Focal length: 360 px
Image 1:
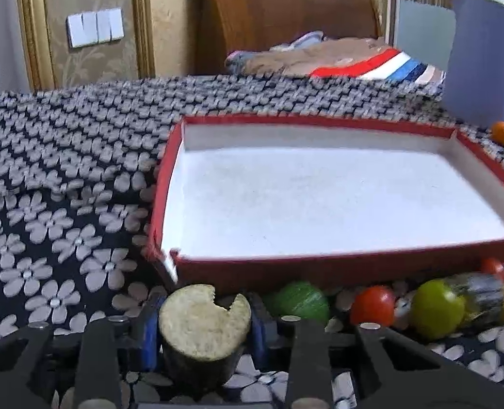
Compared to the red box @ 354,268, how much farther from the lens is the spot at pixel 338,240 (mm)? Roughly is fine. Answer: The spot at pixel 338,240 is farther by 52 mm.
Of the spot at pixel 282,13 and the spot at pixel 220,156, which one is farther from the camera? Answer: The spot at pixel 282,13, it's more distant.
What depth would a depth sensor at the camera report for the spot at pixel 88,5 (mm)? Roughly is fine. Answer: It's about 808 mm away.
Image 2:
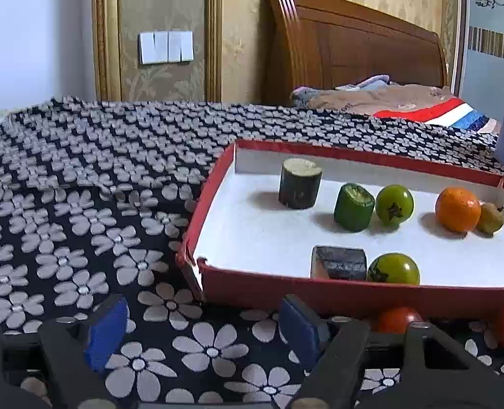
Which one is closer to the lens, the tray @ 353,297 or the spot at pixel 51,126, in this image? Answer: The nearer one is the tray @ 353,297.
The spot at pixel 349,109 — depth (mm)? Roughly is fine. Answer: Somewhere near 1085 mm.
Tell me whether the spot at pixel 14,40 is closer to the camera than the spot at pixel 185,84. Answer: Yes
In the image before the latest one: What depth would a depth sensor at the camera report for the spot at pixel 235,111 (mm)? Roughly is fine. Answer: 479 mm or so.
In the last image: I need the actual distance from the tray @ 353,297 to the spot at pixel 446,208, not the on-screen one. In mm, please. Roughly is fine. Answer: approx 160 mm
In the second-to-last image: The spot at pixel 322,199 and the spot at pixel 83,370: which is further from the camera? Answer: The spot at pixel 322,199, it's more distant.
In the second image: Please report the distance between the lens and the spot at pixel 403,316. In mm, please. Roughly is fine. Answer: Somewhere near 180 mm.
